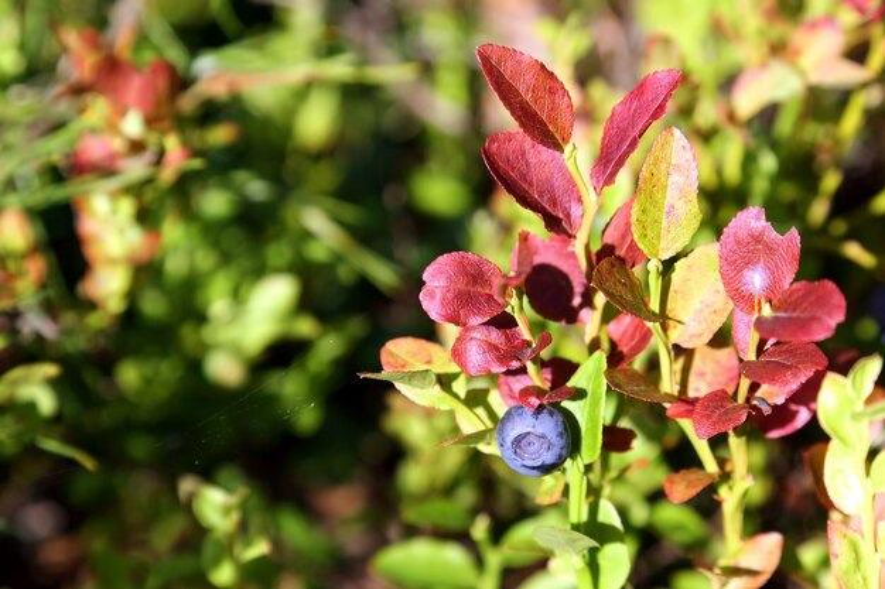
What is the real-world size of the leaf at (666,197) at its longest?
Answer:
Roughly 0.6 inches at its longest.
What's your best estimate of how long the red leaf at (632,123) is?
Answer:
Best guess, 0.6 inches.
